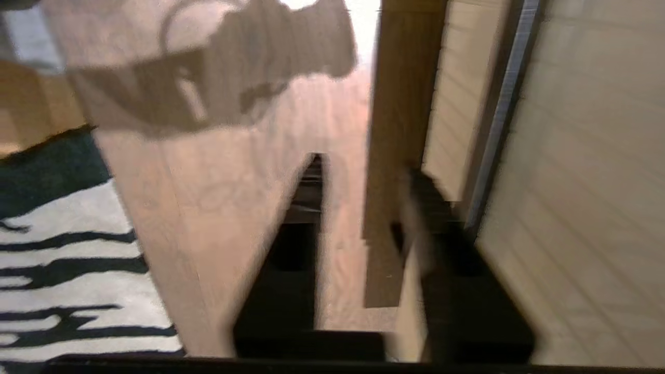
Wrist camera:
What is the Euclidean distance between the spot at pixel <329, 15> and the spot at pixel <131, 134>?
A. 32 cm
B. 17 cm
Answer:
A. 32 cm
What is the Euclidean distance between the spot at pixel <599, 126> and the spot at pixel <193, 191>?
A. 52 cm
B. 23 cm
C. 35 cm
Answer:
A. 52 cm
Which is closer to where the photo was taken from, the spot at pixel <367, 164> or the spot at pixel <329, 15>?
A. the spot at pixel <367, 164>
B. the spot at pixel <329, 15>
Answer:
B. the spot at pixel <329, 15>
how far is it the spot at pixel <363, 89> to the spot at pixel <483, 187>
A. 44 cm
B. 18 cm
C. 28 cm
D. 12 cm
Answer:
C. 28 cm
